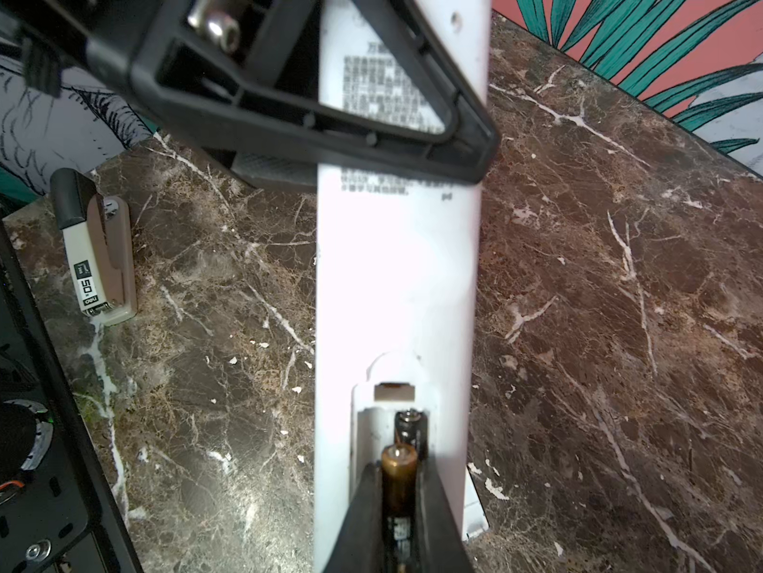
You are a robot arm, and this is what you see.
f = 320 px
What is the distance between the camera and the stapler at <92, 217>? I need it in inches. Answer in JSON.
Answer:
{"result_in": 12.7}
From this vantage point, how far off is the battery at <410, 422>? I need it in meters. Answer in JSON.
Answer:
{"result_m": 0.093}
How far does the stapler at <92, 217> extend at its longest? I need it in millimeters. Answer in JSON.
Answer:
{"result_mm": 150}
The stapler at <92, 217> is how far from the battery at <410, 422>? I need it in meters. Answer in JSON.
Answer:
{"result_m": 0.401}
